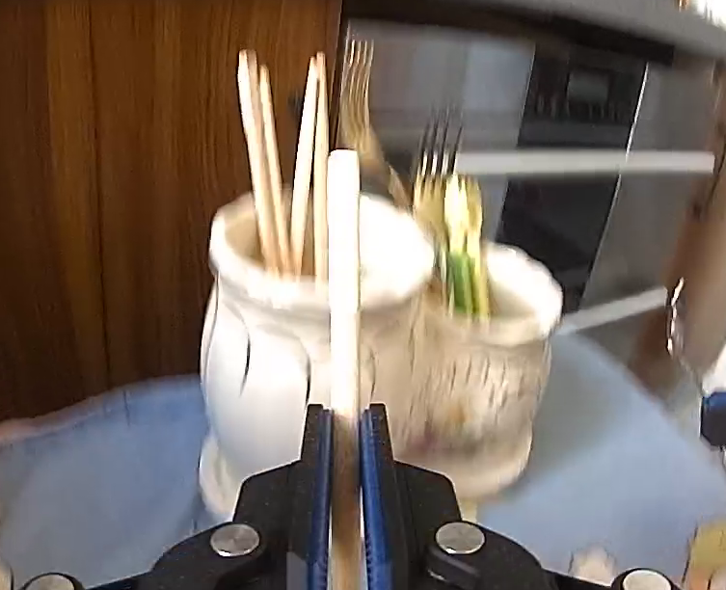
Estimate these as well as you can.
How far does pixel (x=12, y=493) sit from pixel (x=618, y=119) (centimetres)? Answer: 66.7 centimetres
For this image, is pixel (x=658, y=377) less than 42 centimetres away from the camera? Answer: no
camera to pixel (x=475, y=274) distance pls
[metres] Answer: 0.302 metres
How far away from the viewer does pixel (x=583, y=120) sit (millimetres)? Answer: 590 millimetres
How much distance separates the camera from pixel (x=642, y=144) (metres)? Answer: 0.659 metres
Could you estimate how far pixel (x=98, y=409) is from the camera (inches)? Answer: 12.3 inches
